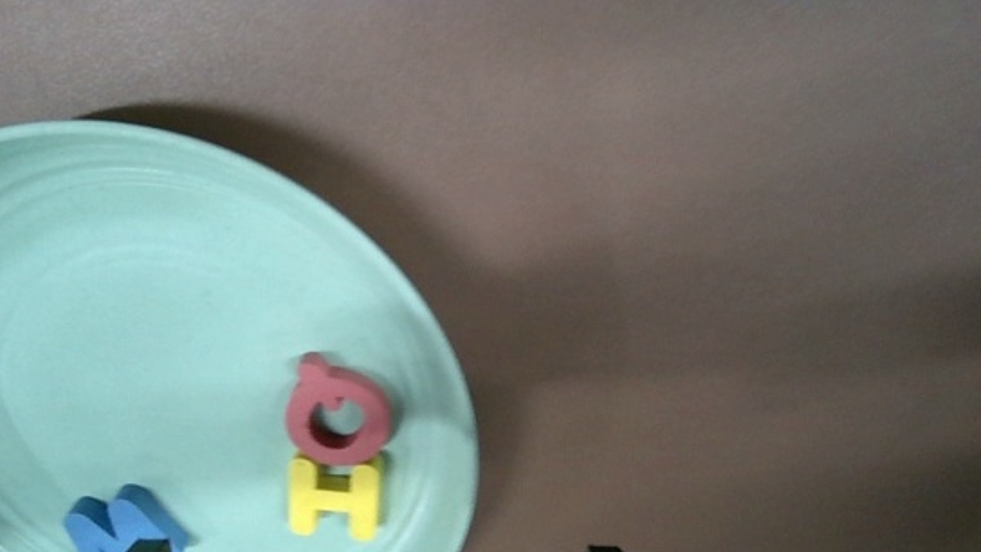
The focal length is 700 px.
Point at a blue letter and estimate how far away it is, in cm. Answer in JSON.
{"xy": [121, 527], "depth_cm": 24.2}
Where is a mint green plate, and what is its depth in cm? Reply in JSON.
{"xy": [112, 327], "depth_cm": 21.8}
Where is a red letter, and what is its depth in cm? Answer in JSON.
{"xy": [332, 408], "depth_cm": 21.5}
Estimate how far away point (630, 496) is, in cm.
23.5
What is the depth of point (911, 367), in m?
0.209
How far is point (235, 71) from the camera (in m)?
0.187
